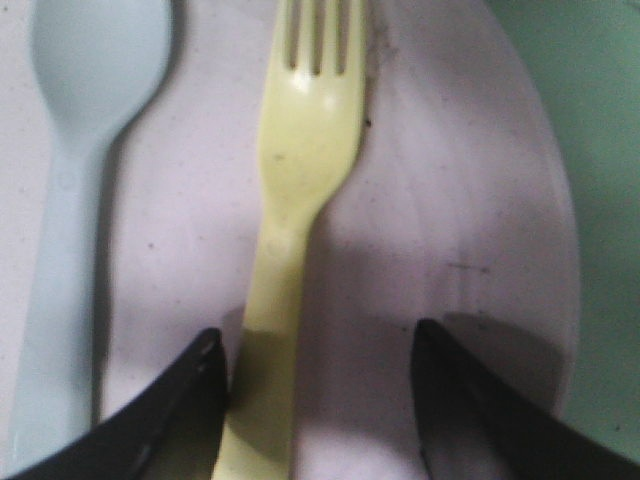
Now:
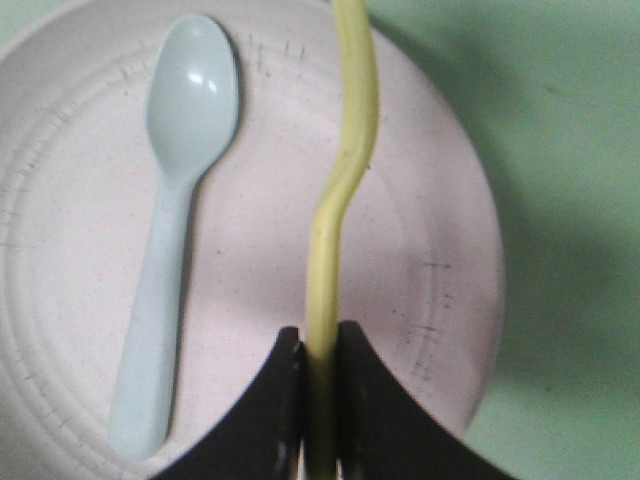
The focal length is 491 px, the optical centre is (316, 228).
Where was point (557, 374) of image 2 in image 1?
[623, 413]
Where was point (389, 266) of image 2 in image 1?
[396, 266]
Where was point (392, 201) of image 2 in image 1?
[403, 174]
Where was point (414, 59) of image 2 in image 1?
out of view
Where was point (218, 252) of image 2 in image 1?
[150, 247]
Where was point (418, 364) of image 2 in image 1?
hidden
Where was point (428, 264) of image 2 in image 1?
[456, 266]
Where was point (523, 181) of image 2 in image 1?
[593, 145]
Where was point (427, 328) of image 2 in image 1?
hidden
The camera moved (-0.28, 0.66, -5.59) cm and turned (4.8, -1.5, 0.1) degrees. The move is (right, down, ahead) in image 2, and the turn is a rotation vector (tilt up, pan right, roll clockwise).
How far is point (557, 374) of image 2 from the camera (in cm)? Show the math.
Match in image 1: (623, 413)
Lens distortion: small
Corrected for the turn = (623, 413) rotated by (-4.8, 1.5, -0.1) degrees = (653, 465)
Parallax in x = 653 - 557 = 96 px
Pixels from centre = 653 - 316 = 337 px
Depth = (focal length * move right - pixels from centre * move ahead) / parallax = (491 * (-0.28) - 337 * (-5.59)) / 96 = (-137.48 - (-1883.83)) / 96 = 1746.35 / 96 = 18.2 cm
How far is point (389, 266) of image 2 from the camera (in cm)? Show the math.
Match in image 1: (396, 266)
Lens distortion: small
Corrected for the turn = (396, 266) rotated by (-4.8, 1.5, -0.1) degrees = (410, 308)
Parallax in y = 308 - 266 = 42 px
Pixels from centre = 308 - 228 = 80 px
Depth = (focal length * move down - pixels from centre * move ahead) / parallax = (491 * 0.66 - 80 * (-5.59)) / 42 = (324.06 - (-447.2)) / 42 = 771.26 / 42 = 18.4 cm
